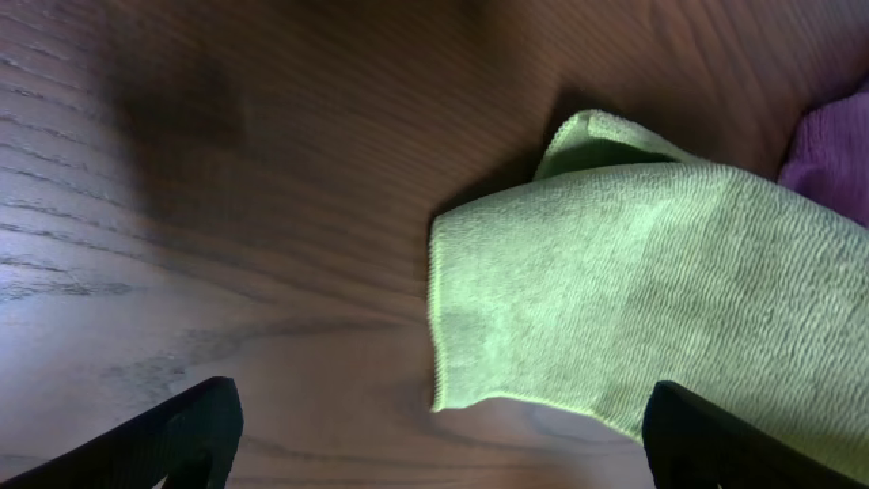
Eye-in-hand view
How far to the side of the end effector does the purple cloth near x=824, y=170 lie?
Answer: 302 mm right
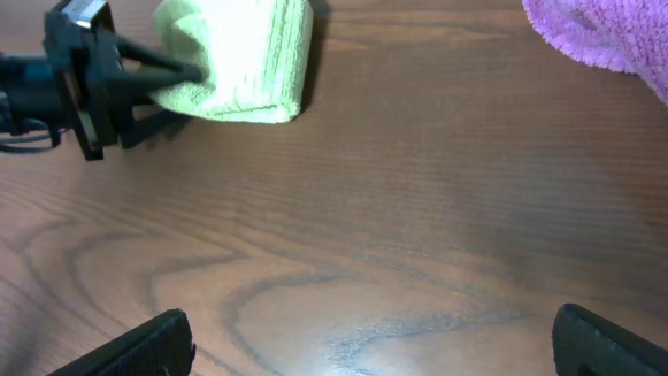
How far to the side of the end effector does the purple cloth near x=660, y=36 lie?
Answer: 123 mm right
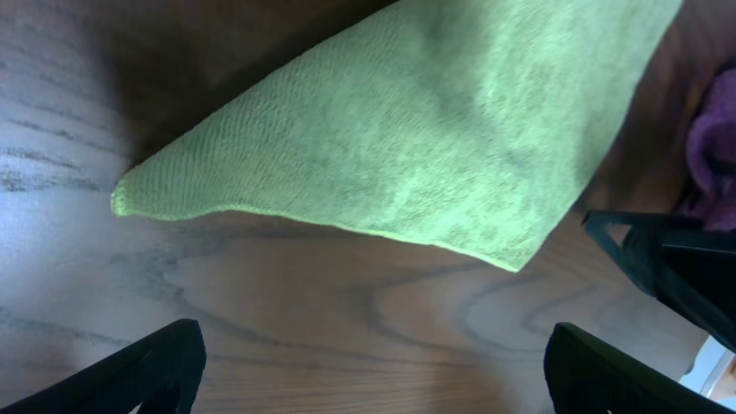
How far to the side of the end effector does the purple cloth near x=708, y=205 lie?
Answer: 339 mm right
